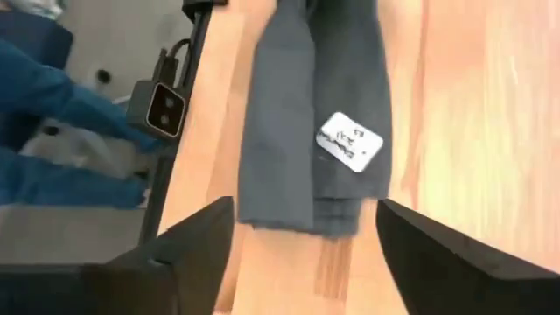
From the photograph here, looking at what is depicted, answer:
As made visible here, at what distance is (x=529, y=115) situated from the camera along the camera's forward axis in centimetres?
22.0

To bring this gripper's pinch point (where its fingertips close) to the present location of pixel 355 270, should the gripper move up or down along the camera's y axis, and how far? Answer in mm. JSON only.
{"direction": "down", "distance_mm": 71}

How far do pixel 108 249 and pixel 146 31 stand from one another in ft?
3.397

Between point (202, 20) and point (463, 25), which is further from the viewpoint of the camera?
point (202, 20)

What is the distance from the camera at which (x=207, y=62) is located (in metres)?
0.310

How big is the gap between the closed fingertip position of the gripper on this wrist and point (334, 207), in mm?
140

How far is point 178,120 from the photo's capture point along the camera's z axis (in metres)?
0.288

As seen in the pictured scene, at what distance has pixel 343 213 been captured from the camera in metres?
0.239

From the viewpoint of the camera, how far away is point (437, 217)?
221 mm

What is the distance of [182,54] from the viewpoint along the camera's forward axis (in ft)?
1.063

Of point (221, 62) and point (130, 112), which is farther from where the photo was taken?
point (221, 62)

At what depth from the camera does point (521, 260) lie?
6.1cm

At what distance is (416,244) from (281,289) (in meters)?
0.185

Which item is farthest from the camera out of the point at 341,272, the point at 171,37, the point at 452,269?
the point at 171,37

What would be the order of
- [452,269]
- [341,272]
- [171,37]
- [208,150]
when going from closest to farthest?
1. [452,269]
2. [341,272]
3. [208,150]
4. [171,37]

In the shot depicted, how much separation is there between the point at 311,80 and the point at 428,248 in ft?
0.651

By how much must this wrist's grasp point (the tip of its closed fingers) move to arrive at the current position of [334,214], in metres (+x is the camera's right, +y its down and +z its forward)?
(0.035, 0.029, 0.132)

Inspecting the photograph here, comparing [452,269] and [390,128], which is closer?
[452,269]

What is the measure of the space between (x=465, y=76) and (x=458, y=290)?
0.761ft

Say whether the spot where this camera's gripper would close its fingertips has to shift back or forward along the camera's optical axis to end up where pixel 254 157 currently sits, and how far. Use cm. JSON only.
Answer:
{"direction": "forward", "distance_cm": 11.8}

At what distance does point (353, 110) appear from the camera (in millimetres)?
252

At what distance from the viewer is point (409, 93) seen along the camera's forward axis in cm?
24.8

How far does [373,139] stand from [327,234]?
8.9cm

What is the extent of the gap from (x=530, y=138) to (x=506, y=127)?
0.059ft

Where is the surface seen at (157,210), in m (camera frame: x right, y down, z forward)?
(-0.125, 0.052, 0.286)

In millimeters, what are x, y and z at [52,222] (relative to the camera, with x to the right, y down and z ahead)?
(-1024, 283, 1254)

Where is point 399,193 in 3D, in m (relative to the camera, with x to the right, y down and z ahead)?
(0.096, 0.028, 0.231)
